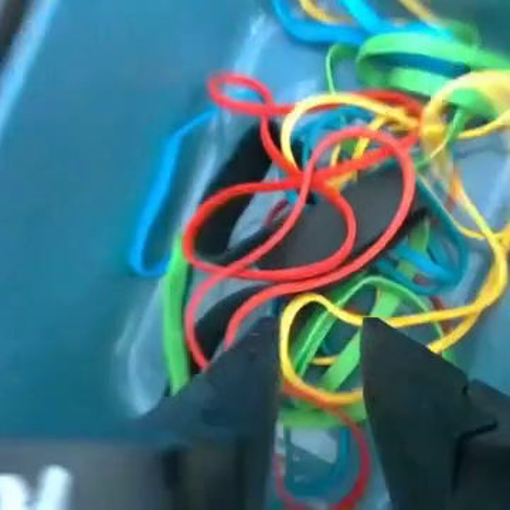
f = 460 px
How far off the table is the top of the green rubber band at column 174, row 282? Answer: Its top is 1.7cm up.
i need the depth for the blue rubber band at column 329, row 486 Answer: Somewhere near 15.3cm.
